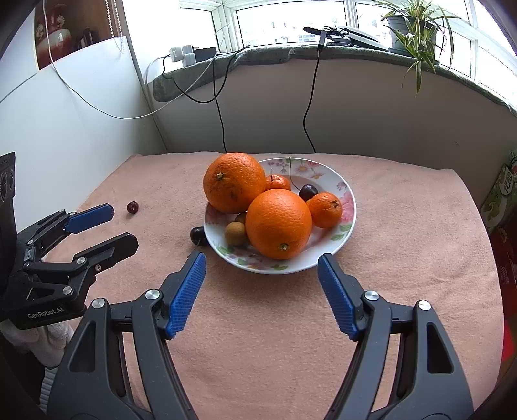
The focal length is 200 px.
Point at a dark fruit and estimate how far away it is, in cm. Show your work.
Pixel: (198, 236)
Endpoints: (195, 227), (200, 246)
Size in the image = √((200 − 195)² + (246 − 227)²) = 20 px
Physical size ≈ 2.4 cm
Distance from the camera = focal length × physical size / size in the image = 200 × 2.4 / 20 = 24.0 cm
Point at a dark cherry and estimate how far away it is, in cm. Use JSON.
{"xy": [131, 207], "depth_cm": 30.4}
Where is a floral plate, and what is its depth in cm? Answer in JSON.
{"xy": [306, 171], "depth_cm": 27.1}
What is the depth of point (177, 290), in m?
0.075
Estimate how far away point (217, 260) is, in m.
0.220
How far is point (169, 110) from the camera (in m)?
0.516
